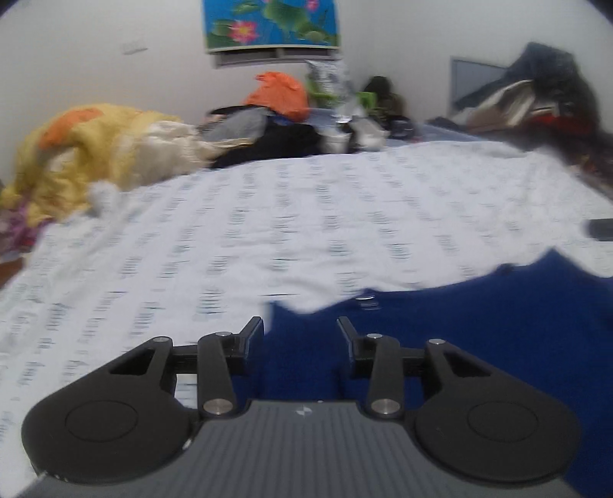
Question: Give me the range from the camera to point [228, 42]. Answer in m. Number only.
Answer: 1.635

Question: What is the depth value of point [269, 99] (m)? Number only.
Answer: 1.274

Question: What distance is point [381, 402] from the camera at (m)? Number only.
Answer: 0.061

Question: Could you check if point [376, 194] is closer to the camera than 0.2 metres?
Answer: no

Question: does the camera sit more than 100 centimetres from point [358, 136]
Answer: no

